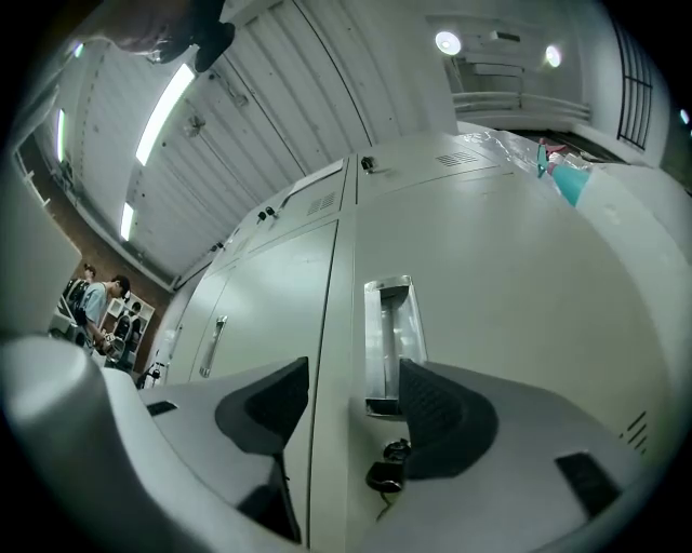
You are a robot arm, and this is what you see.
Prompt: So is point (214, 267) further from the camera than 10 inches, would you say?
Response: yes

Prompt: Work out how far point (401, 211) is from the camera's viewpoint. (in inches)
Response: I'd estimate 8.2 inches.

Prompt: Distance, point (341, 230) to point (214, 267) in inches?
Response: Roughly 21.1 inches.

